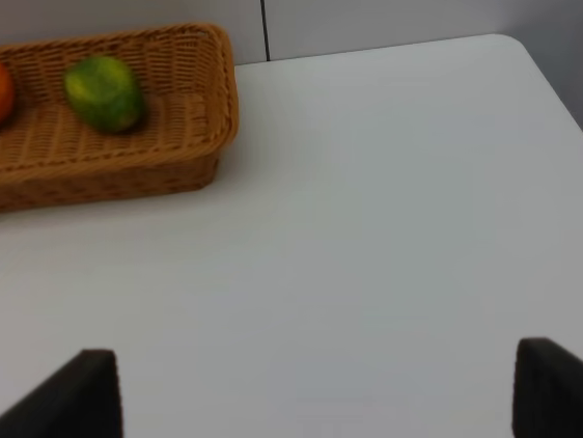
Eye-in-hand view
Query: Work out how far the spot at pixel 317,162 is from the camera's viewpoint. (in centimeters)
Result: 56 cm
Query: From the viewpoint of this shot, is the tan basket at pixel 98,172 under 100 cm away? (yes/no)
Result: Yes
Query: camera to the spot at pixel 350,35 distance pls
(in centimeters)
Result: 66 cm
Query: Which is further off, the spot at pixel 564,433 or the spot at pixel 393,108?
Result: The spot at pixel 393,108
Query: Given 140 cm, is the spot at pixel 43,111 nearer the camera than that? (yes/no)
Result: Yes
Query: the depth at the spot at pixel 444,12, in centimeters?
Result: 65 cm
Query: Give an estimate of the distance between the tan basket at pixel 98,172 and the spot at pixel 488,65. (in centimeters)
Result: 40 cm
